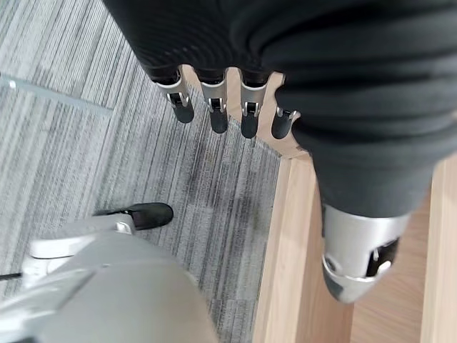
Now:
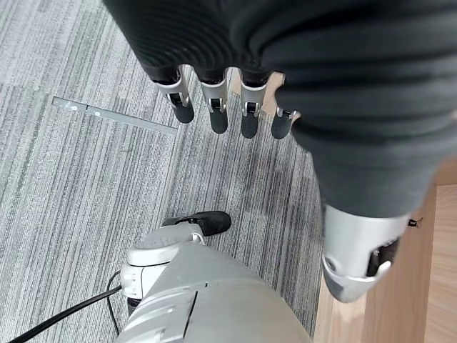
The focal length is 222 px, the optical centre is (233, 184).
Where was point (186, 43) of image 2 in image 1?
on the gripper
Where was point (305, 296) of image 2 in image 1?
[247, 287]
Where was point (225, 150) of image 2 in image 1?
[169, 138]
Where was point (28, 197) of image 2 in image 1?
out of view
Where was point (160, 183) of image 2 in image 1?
[89, 170]
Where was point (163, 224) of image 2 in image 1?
[91, 217]
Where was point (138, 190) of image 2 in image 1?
[61, 177]
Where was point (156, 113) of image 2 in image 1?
[86, 90]
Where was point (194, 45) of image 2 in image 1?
on the gripper
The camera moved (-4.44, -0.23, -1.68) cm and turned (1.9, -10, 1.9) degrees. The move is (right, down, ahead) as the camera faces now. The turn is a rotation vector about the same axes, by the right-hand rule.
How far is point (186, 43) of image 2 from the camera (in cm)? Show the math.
Match in image 1: it moves with the camera, so can't triangulate
Depth by eye ≈ 7.3 cm
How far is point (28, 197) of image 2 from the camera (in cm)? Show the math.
Match in image 1: out of view, so can't triangulate
Depth by eye ≈ 53.2 cm
